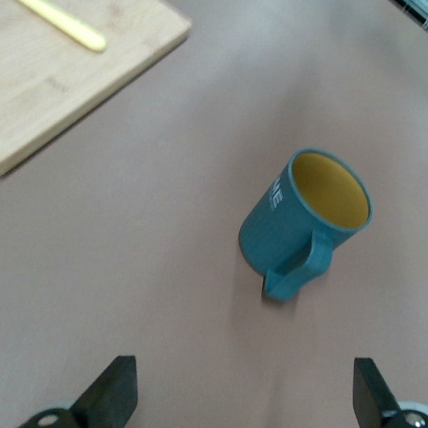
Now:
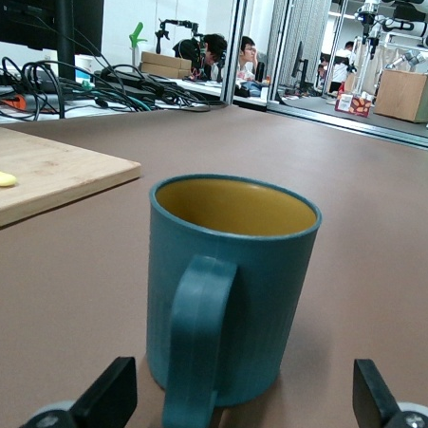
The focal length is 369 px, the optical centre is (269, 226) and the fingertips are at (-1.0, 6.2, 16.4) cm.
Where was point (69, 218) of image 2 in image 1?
[141, 97]
